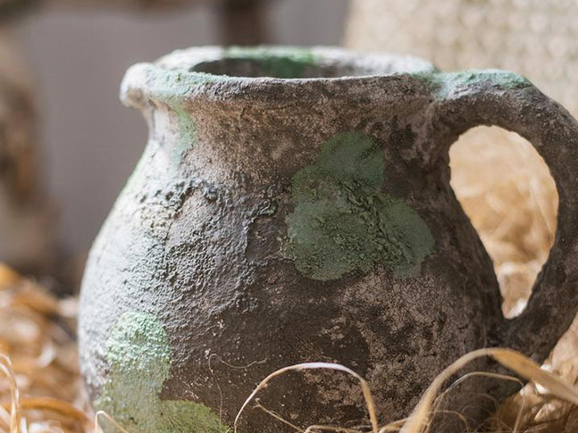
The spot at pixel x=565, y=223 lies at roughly 48.4 cm from the camera.
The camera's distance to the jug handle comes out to 48.1 cm.
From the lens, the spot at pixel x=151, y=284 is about 48.1 cm away.
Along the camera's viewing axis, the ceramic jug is 46.9 cm out.
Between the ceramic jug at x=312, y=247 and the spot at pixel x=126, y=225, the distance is 7.5 cm.
